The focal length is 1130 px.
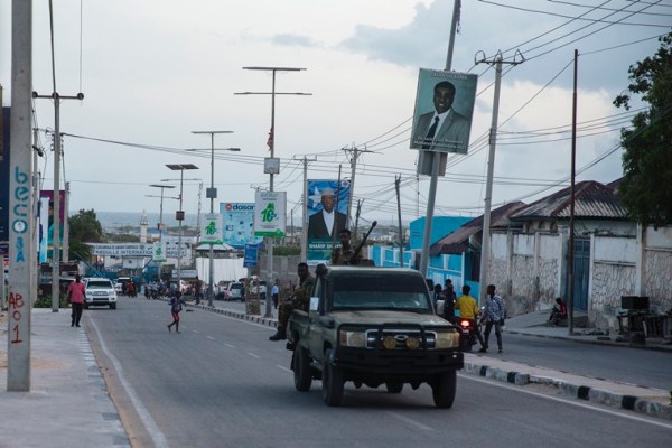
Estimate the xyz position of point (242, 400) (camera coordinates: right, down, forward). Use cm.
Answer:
(-135, 255, 1636)

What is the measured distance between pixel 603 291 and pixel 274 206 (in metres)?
16.2

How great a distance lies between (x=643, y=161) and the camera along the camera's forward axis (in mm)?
35344

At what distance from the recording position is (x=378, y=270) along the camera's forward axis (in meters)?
16.6

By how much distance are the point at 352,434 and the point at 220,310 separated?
181ft

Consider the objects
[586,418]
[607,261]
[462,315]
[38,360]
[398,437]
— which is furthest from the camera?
[607,261]

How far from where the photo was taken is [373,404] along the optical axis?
16203 mm

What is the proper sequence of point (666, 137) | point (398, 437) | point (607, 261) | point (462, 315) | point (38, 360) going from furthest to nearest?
point (607, 261)
point (666, 137)
point (462, 315)
point (38, 360)
point (398, 437)

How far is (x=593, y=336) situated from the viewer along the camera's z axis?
4297 cm

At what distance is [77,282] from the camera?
39.2 m

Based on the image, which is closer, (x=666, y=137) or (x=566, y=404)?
(x=566, y=404)

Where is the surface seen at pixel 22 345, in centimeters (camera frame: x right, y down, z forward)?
(-421, 163, 1522)

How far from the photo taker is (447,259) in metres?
75.8

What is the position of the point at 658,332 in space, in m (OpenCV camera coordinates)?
(11.39, 3.82, 40.06)

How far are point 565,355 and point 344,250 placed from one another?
13823mm

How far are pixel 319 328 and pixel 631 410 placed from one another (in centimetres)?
458

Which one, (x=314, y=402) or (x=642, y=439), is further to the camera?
(x=314, y=402)

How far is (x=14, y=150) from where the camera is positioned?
49.1 feet

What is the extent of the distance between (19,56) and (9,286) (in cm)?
301

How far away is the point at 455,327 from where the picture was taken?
15469mm

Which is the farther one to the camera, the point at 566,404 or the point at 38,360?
the point at 38,360

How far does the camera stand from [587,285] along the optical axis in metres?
51.5

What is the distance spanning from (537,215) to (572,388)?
133ft
